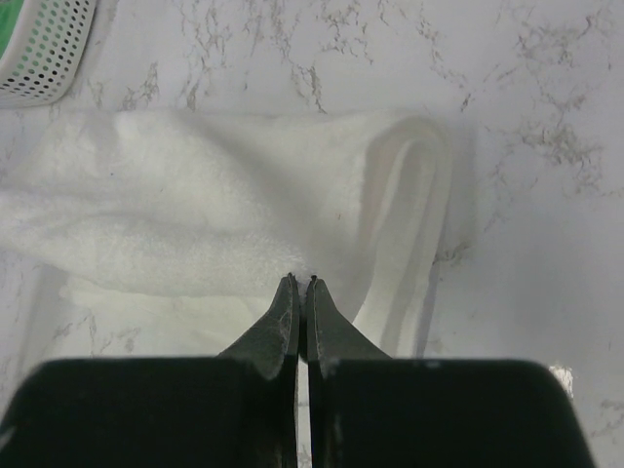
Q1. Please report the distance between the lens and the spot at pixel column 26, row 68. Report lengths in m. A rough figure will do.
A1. Roughly 0.48 meters

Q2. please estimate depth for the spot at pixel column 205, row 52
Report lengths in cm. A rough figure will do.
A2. Roughly 40 centimeters

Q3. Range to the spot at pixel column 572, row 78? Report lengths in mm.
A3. Roughly 227 millimeters

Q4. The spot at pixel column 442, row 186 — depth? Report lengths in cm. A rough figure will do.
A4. Roughly 25 centimeters

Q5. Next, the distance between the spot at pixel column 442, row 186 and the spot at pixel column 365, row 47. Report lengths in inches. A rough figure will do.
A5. Roughly 5 inches

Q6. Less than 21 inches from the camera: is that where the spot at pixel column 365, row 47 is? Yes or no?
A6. Yes

